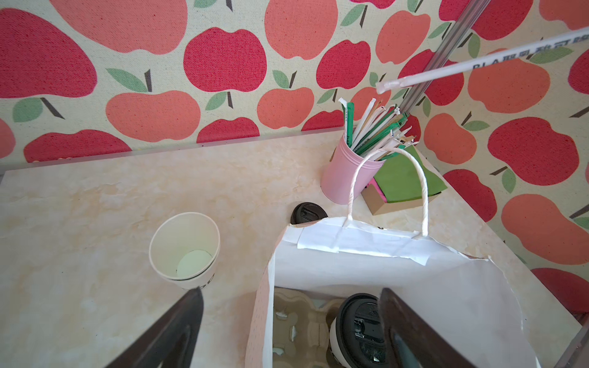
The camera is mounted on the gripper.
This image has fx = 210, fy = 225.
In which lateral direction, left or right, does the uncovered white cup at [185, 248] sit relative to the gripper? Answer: Left.
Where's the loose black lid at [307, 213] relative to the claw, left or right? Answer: Right.
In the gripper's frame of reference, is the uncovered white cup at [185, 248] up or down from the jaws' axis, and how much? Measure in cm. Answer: Down 17.3 centimetres.
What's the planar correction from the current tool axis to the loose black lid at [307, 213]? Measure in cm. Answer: Right 4.0 centimetres, then down 19.1 centimetres.
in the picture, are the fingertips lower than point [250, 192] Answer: Yep.
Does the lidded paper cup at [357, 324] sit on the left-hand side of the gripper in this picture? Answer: Nope.
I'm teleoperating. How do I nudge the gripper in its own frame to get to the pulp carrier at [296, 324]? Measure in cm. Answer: Right 1.0 centimetres, then down 26.2 centimetres, then forward 13.9 centimetres.
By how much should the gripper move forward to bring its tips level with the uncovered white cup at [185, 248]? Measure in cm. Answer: 20.7 centimetres.
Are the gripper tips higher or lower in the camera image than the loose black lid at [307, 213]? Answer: Lower.
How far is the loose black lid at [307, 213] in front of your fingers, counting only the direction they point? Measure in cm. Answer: 33.0 centimetres.
